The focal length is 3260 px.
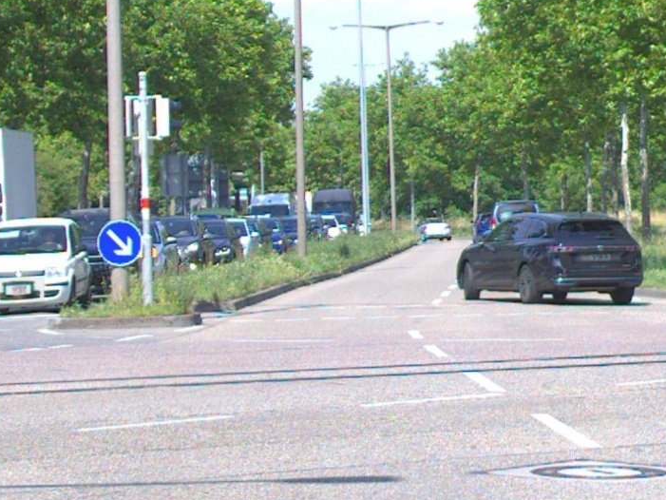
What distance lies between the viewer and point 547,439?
19.3 meters

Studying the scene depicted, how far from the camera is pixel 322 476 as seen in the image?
55.4ft

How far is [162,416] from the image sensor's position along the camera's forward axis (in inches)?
866

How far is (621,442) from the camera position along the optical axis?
1885cm

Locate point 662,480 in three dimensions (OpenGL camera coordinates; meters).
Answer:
(1.70, -1.18, -16.76)

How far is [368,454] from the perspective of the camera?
60.2ft

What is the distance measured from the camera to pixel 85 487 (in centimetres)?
1650

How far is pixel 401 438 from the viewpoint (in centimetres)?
1961

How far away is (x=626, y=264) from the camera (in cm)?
5119

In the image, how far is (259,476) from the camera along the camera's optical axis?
16.9 m
